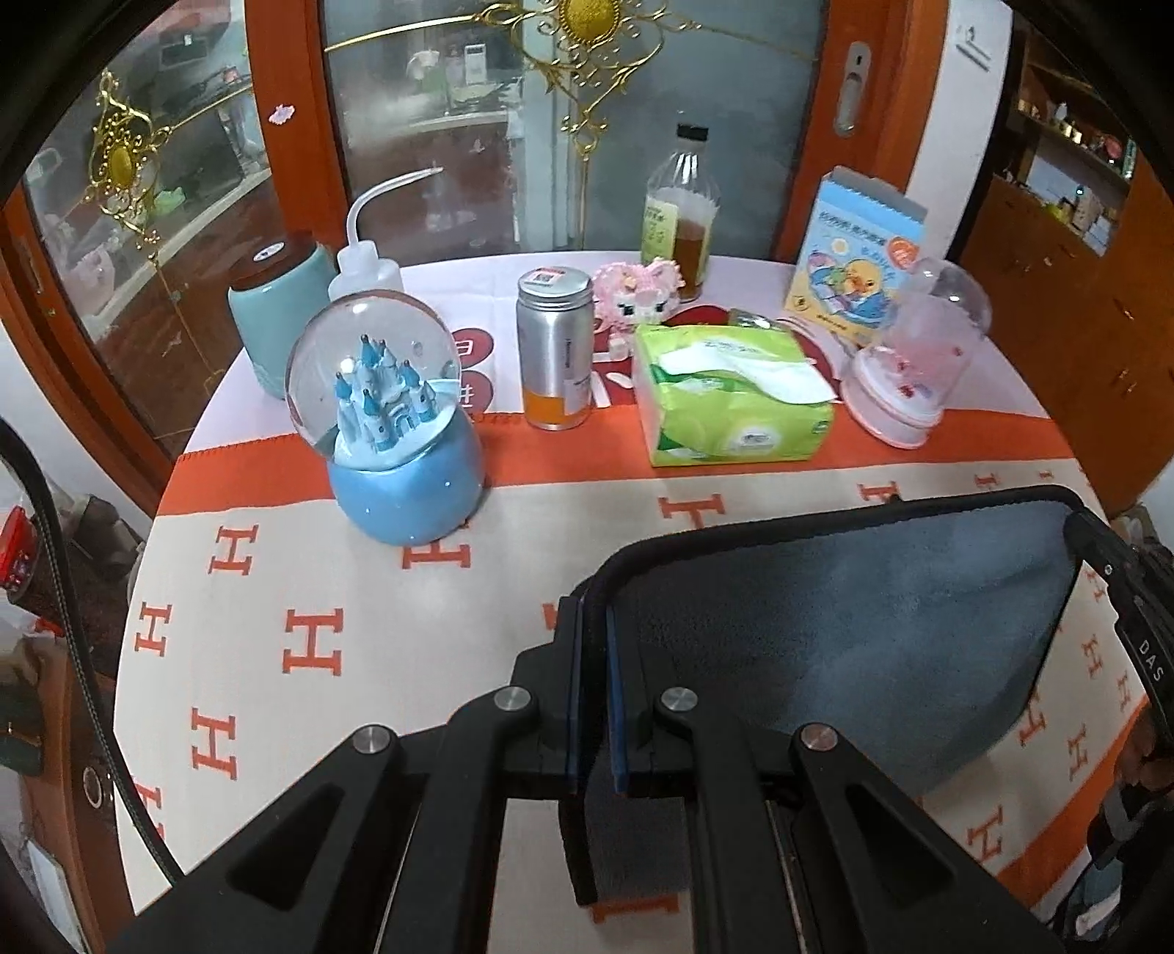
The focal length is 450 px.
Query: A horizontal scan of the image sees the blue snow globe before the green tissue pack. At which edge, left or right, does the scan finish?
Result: right
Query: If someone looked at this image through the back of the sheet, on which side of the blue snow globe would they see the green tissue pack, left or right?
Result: left
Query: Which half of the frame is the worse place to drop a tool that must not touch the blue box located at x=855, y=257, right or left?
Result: right
